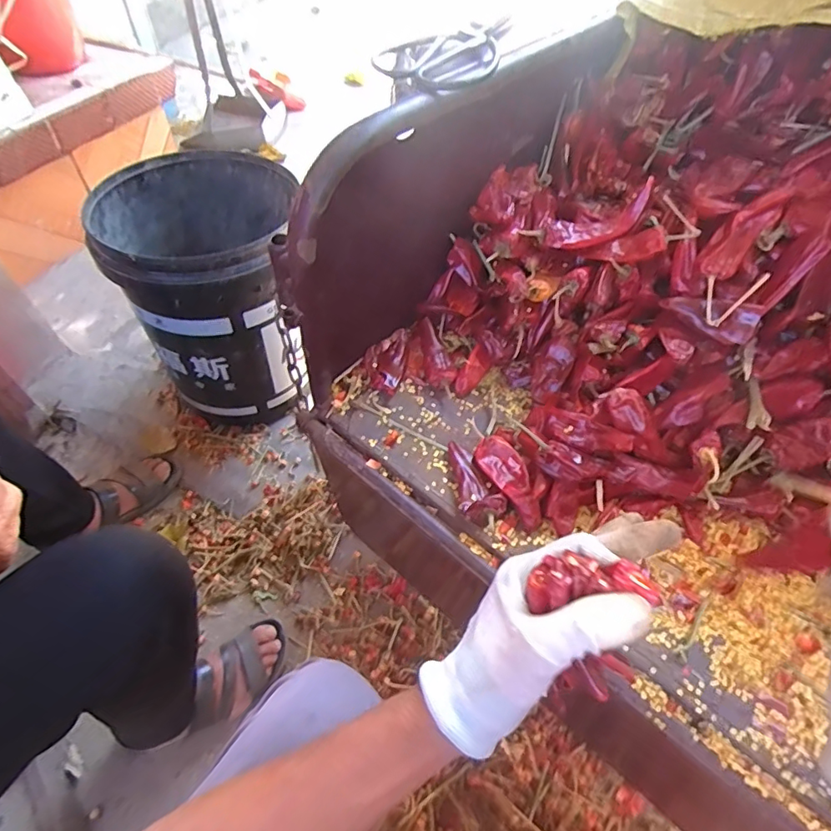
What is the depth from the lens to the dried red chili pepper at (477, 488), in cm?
41.4
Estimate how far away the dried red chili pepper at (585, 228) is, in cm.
44.2
